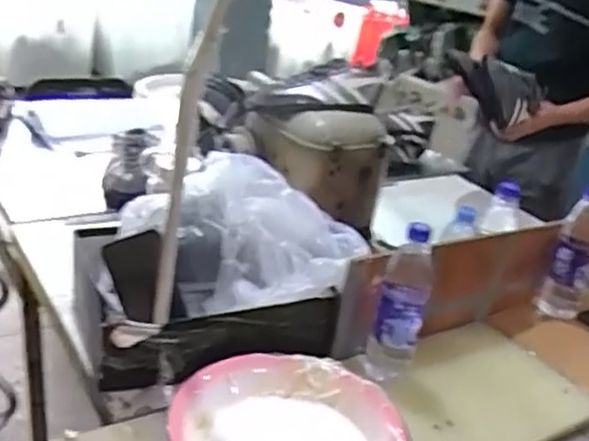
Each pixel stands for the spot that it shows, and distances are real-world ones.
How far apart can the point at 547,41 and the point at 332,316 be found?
3.134 feet

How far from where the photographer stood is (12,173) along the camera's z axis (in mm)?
1731

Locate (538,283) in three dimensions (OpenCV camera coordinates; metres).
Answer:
(0.409, 0.106, 1.119)

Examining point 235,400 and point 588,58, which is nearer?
point 235,400

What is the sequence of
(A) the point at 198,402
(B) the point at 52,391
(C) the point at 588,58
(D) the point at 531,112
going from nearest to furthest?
(A) the point at 198,402 < (D) the point at 531,112 < (C) the point at 588,58 < (B) the point at 52,391

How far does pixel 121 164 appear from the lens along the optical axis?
1291 millimetres

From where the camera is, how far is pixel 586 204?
98.2 centimetres

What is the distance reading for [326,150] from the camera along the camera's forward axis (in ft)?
3.333

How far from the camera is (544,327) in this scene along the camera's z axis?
3.360 feet

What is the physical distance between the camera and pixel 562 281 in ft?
3.392

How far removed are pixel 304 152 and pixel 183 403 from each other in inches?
18.03

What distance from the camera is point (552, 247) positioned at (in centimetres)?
106.6

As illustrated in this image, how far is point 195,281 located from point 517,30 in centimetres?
102.1

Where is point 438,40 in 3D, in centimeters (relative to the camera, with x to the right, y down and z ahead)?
(48.4, -60.4, 227.5)

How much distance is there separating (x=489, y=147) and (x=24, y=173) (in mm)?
1147

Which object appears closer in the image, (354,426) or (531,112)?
(354,426)

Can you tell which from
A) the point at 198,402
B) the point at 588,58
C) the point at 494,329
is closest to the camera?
the point at 198,402

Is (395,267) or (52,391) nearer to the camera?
(395,267)

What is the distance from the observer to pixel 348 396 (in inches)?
30.89

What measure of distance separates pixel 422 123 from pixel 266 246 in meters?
0.825

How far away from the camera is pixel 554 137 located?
147.9 cm

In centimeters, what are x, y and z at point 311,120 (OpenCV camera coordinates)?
(2.7, -15.4, 104.7)

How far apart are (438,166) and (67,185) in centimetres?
90.3
